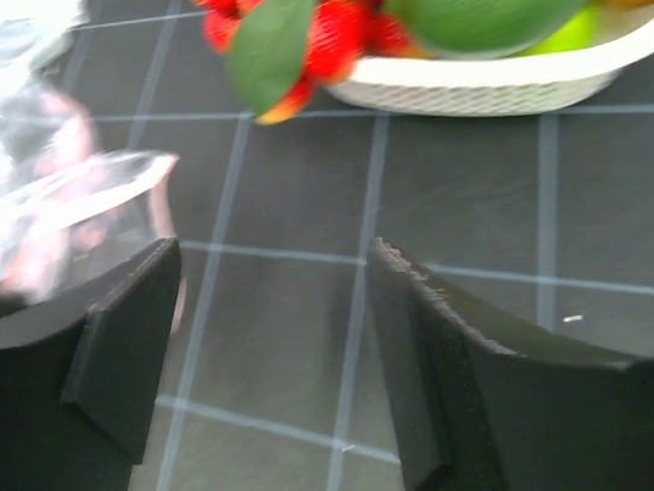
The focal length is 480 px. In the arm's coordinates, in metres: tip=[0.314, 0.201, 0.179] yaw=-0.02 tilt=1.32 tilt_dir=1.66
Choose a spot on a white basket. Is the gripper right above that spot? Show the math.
White basket: pixel (462, 79)
Going straight down, the gripper lands at: (374, 331)
Error right in the picture ≈ 0.068 m
Error up in the picture ≈ 0.102 m
Picture right, in the arm's axes = (cos(yaw), sin(yaw)) = (cos(-0.02), sin(-0.02)) = (1.000, -0.020)
Picture up, in the arm's axes = (-sin(yaw), cos(yaw)) = (0.020, 1.000)
Move = error right × picture right + error up × picture up = 0.068 × (1.000, -0.020) + 0.102 × (0.020, 1.000) = (0.070, 0.101) m
Goal = tip + move = (0.314, 0.201) + (0.070, 0.101) = (0.384, 0.302) m
Length of the move = √(0.070² + 0.101²) = 0.123 m
Lined up (within 0.02 m)? 0.123 ≥ 0.02, so no
